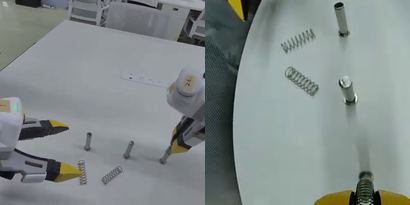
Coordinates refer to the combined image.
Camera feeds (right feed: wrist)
Q1. From where this photo was taken, how far away is point (379, 167)? A rough figure will do. Answer in a sentence.
A1. The depth of point (379, 167) is 15 cm.

Q2. From where this photo was taken, how far away is the spring at (364, 200)? A rough figure will do. Answer in a sentence.
A2. The depth of the spring at (364, 200) is 9 cm.

Q3. From where this photo was taken, how far away is point (396, 84)? A rough figure will do. Answer in a sentence.
A3. The depth of point (396, 84) is 17 cm.

Q4. From where this photo was taken, how far away is point (260, 175)? A rough figure will do. Answer in a sentence.
A4. The depth of point (260, 175) is 20 cm.

Q5. From where this photo was taken, how far away is point (252, 122)? A rough figure will do. Answer in a sentence.
A5. The depth of point (252, 122) is 23 cm.

Q6. From where this photo was taken, how far away is point (350, 161)? A rough figure will do. Answer in a sentence.
A6. The depth of point (350, 161) is 16 cm.

Q7. From the camera, how far is point (305, 60)? A rough figure will do. Answer in a sentence.
A7. Relative to the camera, point (305, 60) sits at a depth of 22 cm.

